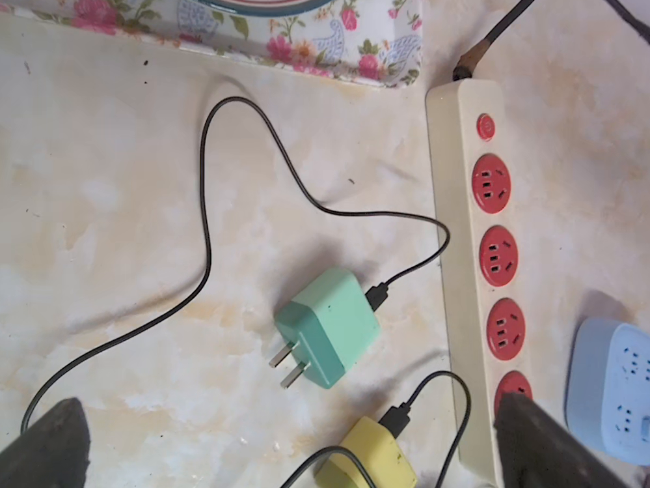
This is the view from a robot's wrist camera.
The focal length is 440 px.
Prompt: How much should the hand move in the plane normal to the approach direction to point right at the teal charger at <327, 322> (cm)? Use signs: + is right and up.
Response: [2.2, -7.6]

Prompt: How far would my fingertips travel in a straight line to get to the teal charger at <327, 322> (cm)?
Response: 13.6

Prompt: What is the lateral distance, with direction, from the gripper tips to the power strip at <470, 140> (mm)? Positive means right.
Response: 121

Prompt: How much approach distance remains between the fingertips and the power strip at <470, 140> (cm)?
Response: 20.5

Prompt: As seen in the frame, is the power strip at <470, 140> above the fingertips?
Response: yes

